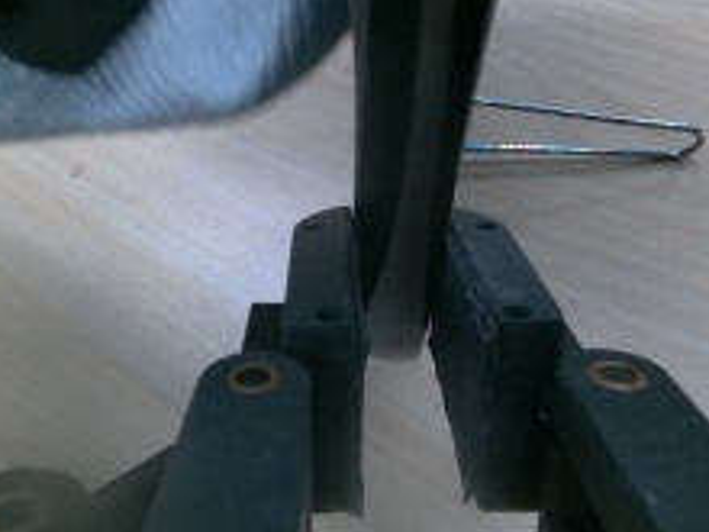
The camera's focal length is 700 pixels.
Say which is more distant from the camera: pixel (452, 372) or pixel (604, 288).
For pixel (452, 372) versus pixel (604, 288), the deeper object is pixel (604, 288).
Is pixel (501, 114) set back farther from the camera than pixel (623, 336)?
yes
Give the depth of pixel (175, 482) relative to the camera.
The camera sees pixel (175, 482) at a depth of 57 mm.
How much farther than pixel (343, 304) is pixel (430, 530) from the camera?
The extra depth of pixel (430, 530) over pixel (343, 304) is 86 mm.
